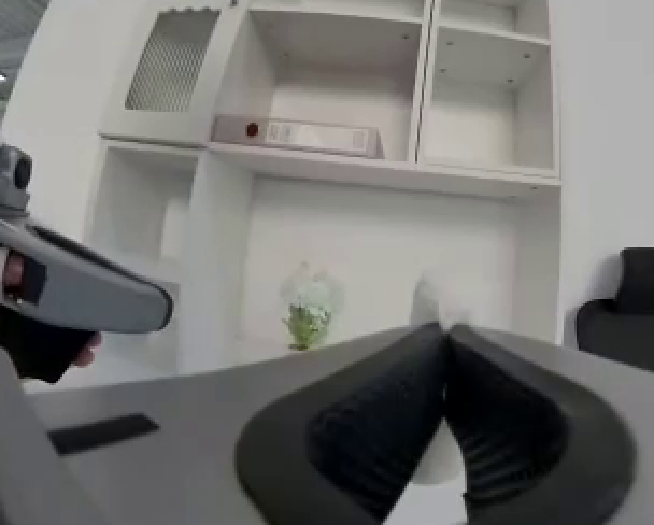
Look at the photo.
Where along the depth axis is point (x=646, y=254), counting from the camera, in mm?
Approximately 584 millimeters
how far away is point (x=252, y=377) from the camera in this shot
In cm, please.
Approximately 8.4 centimeters
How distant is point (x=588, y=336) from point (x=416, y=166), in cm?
Approximately 59.3 centimeters
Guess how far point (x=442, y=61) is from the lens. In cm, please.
Approximately 64.0 centimeters
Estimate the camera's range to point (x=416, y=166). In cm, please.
Approximately 54.5 centimeters
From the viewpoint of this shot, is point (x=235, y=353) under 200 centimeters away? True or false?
True
